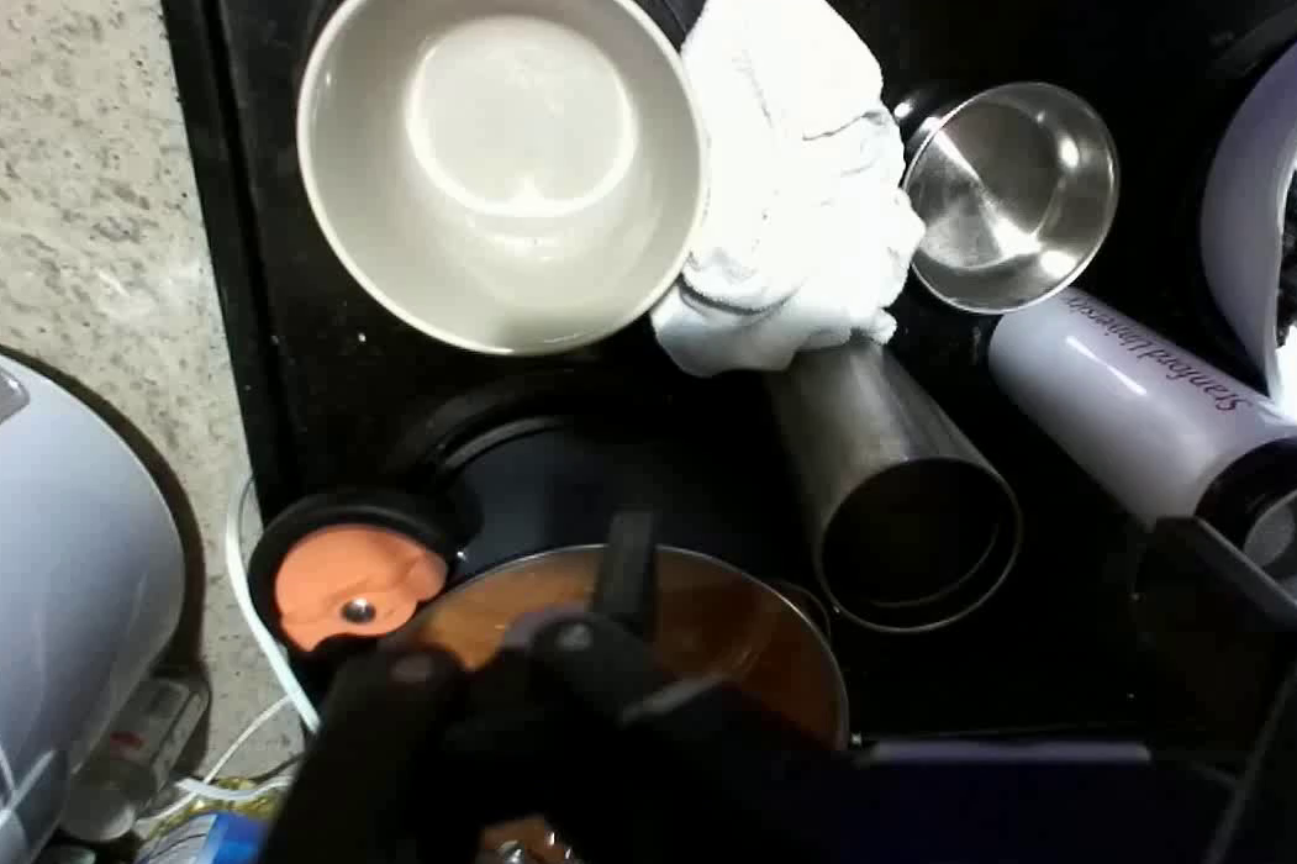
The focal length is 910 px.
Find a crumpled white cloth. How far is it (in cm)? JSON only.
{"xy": [789, 185], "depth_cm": 42.8}
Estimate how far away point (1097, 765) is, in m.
0.095
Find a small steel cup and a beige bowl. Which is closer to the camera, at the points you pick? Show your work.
Small steel cup: pixel (1019, 159), depth ≈ 47.3 cm
Beige bowl: pixel (525, 124), depth ≈ 41.2 cm
Depths: 41.2 < 47.3
Answer: beige bowl
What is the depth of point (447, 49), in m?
0.394
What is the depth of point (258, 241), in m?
0.442
